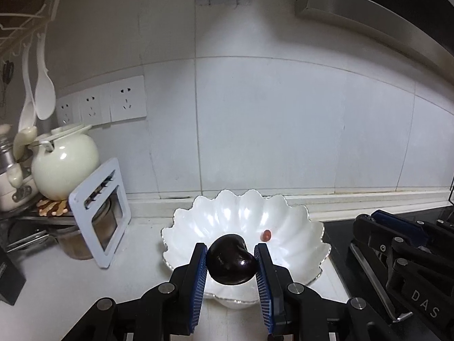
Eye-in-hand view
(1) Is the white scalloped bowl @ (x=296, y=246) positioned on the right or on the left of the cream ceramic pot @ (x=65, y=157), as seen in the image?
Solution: Right
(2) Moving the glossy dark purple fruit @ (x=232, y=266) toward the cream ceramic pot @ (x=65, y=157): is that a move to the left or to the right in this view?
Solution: Left
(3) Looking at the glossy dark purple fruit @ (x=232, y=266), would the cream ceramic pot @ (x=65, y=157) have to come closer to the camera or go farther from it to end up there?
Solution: Closer
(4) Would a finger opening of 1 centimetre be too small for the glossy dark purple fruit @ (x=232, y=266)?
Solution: Yes
